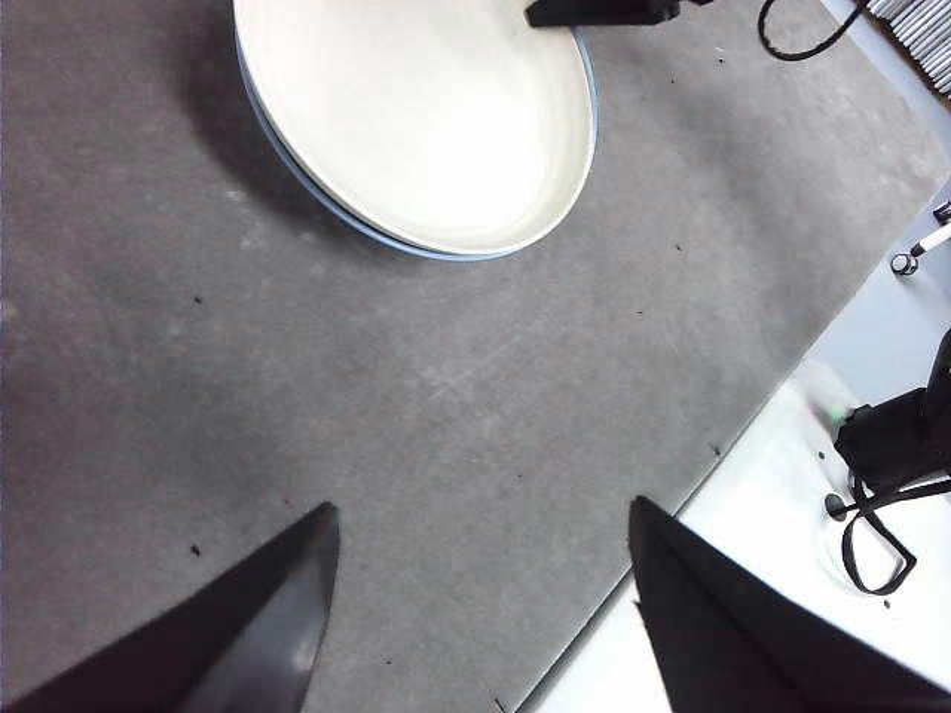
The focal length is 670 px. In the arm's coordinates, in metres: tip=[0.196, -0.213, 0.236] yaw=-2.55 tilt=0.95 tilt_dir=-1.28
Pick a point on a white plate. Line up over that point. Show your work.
White plate: at (433, 121)
Where the gripper would land: (298, 660)
Offset right in the picture ≈ 0.028 m
Offset up in the picture ≈ 0.284 m
Picture right, in the arm's axes = (cos(yaw), sin(yaw)) = (cos(-2.55), sin(-2.55)) = (-0.830, -0.558)
Picture up, in the arm's axes = (-sin(yaw), cos(yaw)) = (0.558, -0.830)
Move = offset right · picture right + offset up · picture up = 0.028 · (-0.830, -0.558) + 0.284 · (0.558, -0.830) = (0.135, -0.251) m
New position = tip + move = (0.196, -0.213) + (0.135, -0.251) = (0.331, -0.464) m
Length of the move = √(0.135² + (-0.251)²) = 0.285 m
Lined up to begin with (within 0.02 m)? 0.285 ≥ 0.02, so no
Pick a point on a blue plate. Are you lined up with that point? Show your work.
Blue plate: at (336, 210)
Where the gripper would land: (298, 660)
Offset right in the picture ≈ -0.019 m, after correcting for the viewing angle (in raw pixels, the point is right of the landing spot)
Offset up in the picture ≈ 0.199 m
Picture right, in the arm's axes = (cos(yaw), sin(yaw)) = (cos(-2.55), sin(-2.55)) = (-0.830, -0.558)
Picture up, in the arm's axes = (-sin(yaw), cos(yaw)) = (0.558, -0.830)
Move = offset right · picture right + offset up · picture up = -0.019 · (-0.830, -0.558) + 0.199 · (0.558, -0.830) = (0.127, -0.155) m
New position = tip + move = (0.196, -0.213) + (0.127, -0.155) = (0.323, -0.368) m
Length of the move = √(0.127² + (-0.155)²) = 0.200 m
Lined up (within 0.02 m)? 0.200 ≥ 0.02, so no
